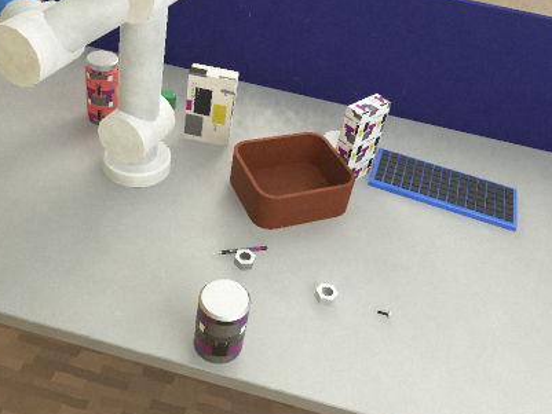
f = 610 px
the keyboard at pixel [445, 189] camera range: 1.3 metres
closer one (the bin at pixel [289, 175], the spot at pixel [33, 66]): the spot at pixel [33, 66]
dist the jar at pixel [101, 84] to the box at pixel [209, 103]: 0.2 metres
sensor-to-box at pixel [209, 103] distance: 1.2 metres
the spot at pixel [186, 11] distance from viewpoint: 1.5 metres
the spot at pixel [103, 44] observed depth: 1.6 metres
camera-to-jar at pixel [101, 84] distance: 1.2 metres
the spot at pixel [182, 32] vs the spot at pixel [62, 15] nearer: the spot at pixel [62, 15]
